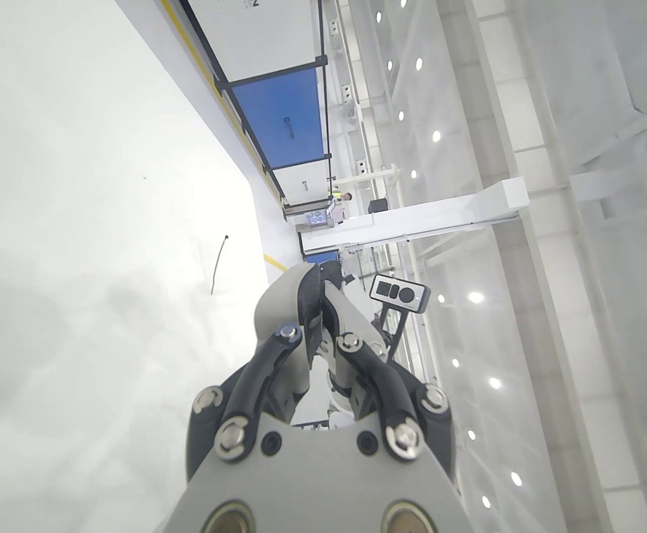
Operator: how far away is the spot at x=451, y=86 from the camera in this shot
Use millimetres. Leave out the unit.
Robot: 3038
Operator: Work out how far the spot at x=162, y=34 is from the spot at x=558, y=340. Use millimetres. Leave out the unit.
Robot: 3780
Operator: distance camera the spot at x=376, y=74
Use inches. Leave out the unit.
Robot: 183.3
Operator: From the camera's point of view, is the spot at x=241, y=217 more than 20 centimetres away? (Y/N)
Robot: Y
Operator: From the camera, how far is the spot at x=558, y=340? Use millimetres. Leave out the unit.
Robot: 2194
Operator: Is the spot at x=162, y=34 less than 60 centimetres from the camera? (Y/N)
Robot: N
